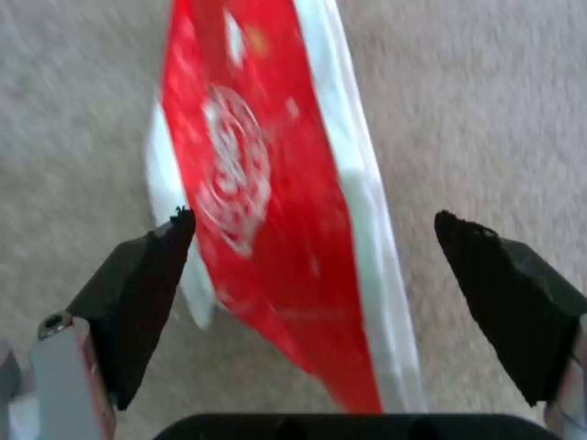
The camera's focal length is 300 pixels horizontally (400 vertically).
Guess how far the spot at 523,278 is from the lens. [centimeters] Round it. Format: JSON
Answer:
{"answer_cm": 8}
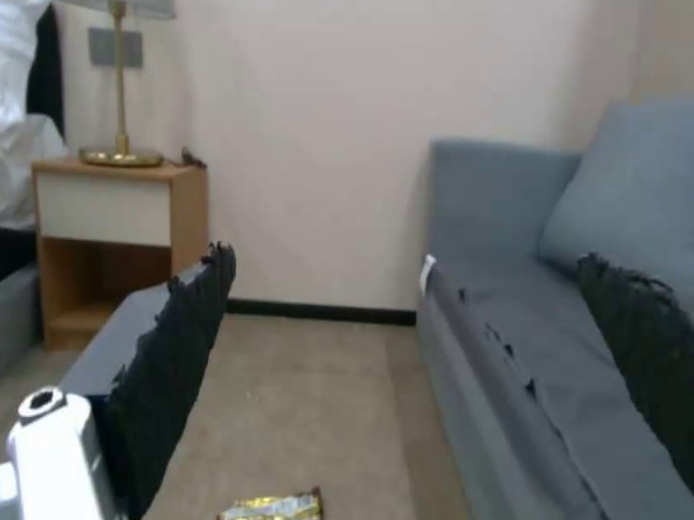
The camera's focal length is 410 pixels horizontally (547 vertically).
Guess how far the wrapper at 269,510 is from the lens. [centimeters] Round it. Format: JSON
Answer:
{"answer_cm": 85}
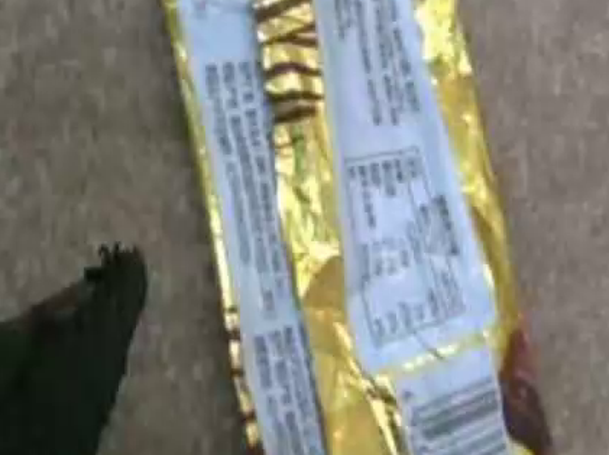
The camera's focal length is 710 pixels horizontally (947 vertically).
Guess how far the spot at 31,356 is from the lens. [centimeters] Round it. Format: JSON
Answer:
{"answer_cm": 9}
